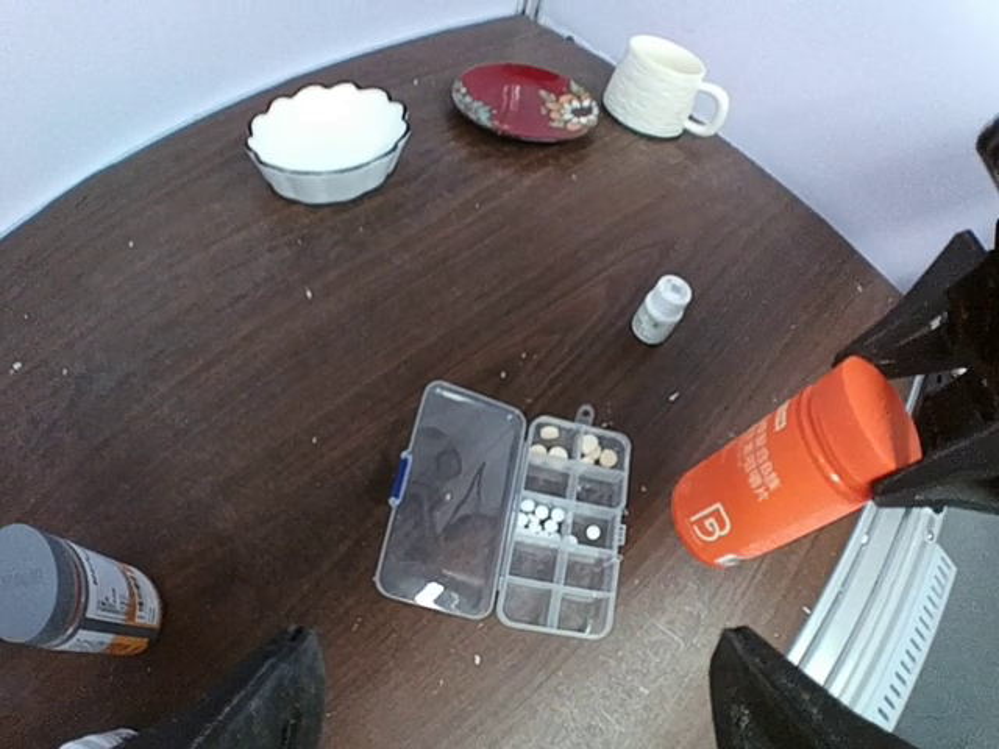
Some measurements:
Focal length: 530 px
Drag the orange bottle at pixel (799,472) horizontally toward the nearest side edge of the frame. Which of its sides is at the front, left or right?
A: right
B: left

A

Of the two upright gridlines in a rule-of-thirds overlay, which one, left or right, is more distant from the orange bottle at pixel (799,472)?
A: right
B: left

B

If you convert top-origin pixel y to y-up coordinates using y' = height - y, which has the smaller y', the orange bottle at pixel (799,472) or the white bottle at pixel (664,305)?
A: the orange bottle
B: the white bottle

A

